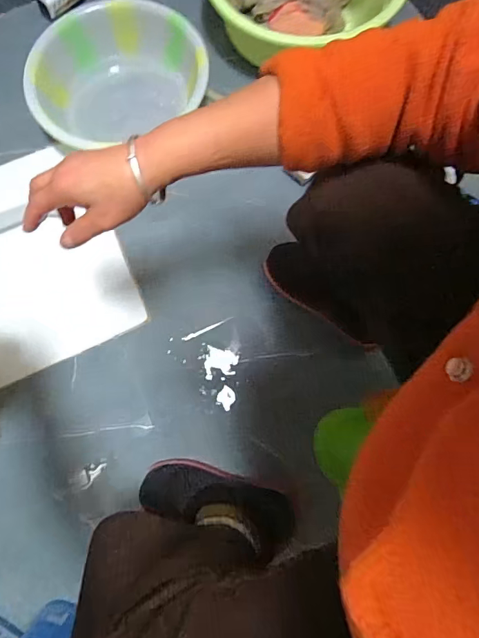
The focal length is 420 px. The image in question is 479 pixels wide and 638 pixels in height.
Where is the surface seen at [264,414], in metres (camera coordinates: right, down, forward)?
(0.036, 0.151, 0.772)

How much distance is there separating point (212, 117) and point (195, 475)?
1.807ft

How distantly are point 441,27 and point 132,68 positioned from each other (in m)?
0.77

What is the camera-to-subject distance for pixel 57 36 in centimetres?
71.4

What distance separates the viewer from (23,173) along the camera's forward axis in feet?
2.57

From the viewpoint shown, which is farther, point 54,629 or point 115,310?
point 115,310

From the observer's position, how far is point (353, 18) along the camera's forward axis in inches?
32.99

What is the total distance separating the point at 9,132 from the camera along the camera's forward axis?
31.14 inches

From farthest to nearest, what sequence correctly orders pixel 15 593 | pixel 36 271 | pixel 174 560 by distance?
pixel 36 271 > pixel 15 593 > pixel 174 560

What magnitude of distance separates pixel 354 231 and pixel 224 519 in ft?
1.55

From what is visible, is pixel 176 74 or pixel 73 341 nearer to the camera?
pixel 73 341

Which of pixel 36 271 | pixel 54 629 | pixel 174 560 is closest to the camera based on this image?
pixel 174 560

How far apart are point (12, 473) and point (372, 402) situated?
625 mm

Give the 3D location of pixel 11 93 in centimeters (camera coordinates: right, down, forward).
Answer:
(-51.4, -50.9, 80.6)

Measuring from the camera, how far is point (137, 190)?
1.008ft

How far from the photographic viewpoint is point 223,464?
74.7 centimetres

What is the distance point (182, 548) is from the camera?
44.6cm

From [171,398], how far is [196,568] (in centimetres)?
41.1

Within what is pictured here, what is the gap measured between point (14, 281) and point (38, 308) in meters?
0.08

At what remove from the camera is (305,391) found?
2.541 ft

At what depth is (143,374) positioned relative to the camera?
77.4 centimetres

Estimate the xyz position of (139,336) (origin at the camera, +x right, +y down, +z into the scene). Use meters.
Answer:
(-0.191, 0.026, 0.783)

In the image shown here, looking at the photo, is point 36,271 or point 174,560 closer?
point 174,560
